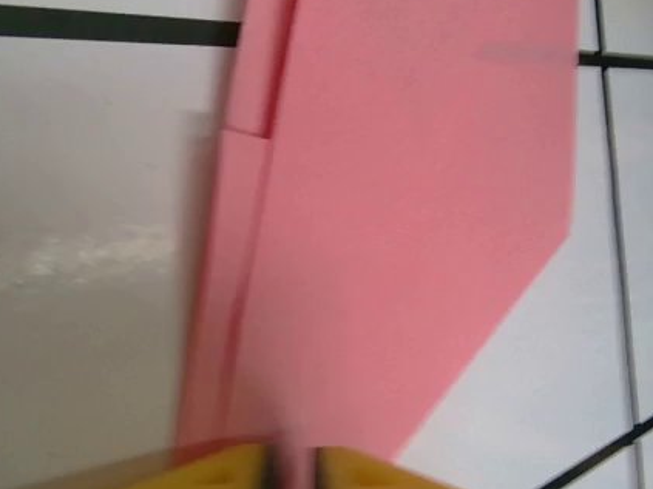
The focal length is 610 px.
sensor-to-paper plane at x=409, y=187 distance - 11.7 cm.
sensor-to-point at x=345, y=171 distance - 10.7 cm.
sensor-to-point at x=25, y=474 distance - 7.4 cm.
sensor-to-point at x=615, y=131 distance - 16.6 cm.
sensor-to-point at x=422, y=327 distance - 11.9 cm.
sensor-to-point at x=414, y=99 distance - 11.8 cm.
